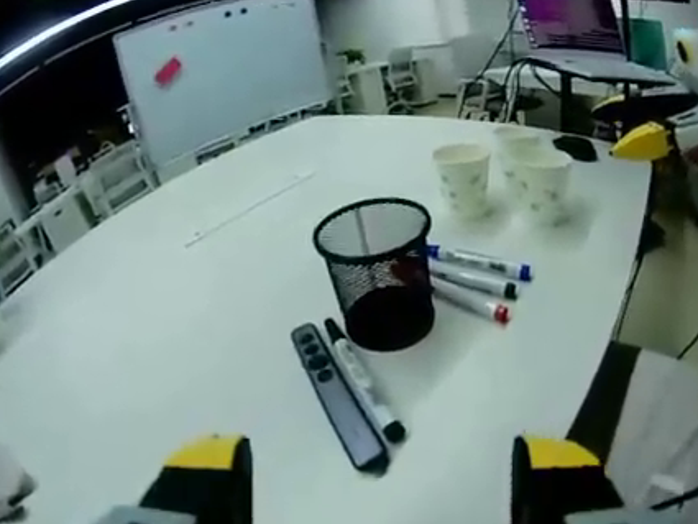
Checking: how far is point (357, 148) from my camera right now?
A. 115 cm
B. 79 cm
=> B.
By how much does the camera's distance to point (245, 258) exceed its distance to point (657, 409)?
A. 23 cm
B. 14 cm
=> A.
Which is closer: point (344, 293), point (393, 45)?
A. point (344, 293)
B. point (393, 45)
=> A.
